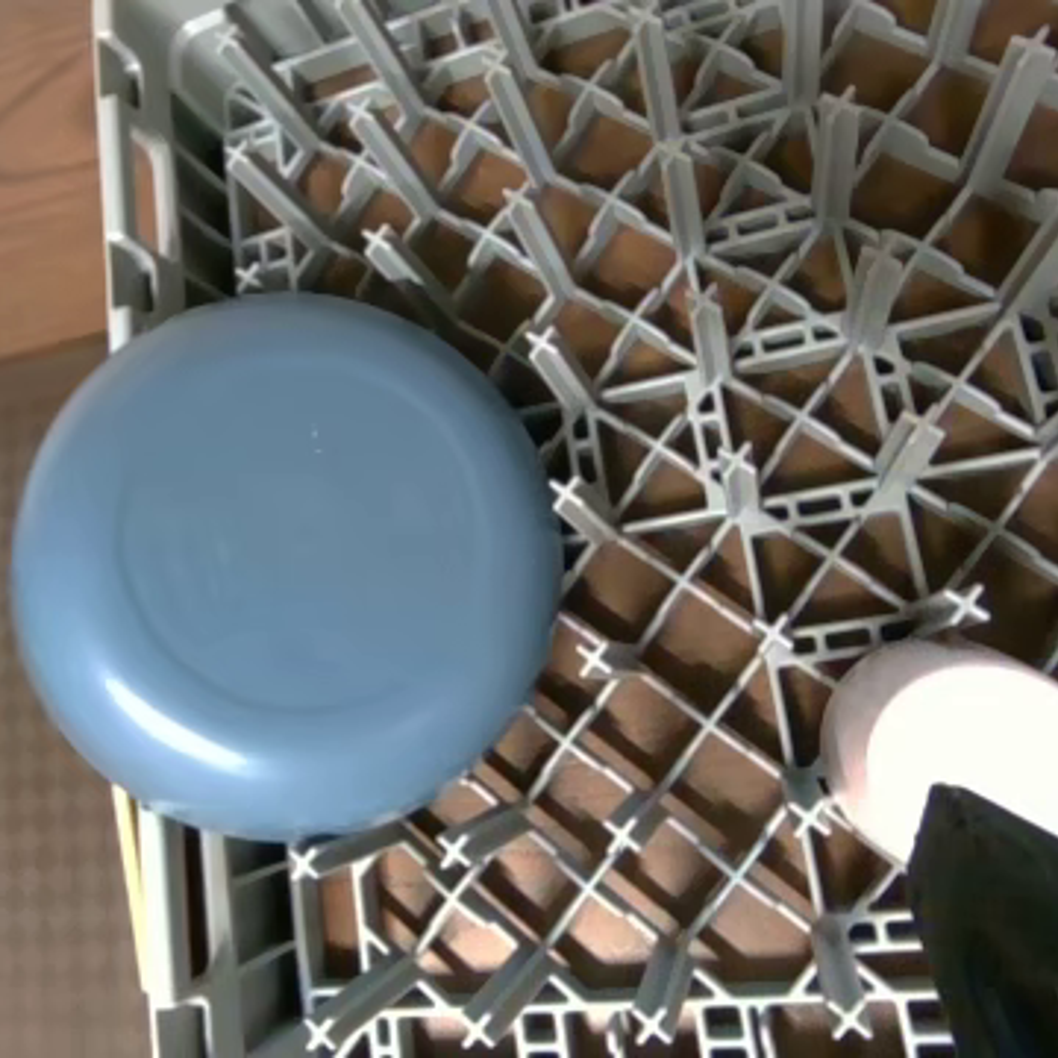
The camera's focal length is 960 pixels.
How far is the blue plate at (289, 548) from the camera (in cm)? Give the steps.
Physical size ≈ 18.2 cm
Opposite edges: (221, 830), (353, 303)
Size in the image = √((353 - 221)² + (830 - 303)²) = 543 px
Distance = focal length × physical size / size in the image = 960 × 18.2 / 543 = 32.2 cm
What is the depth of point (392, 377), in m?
0.323
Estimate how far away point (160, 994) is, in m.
0.321
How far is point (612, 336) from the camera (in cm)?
39.4
